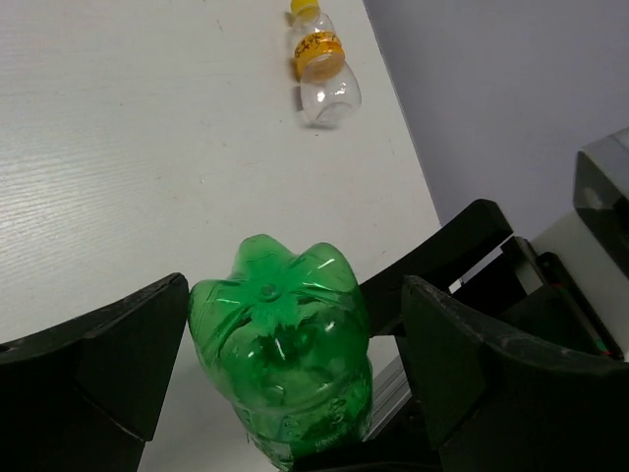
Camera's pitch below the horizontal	49 deg
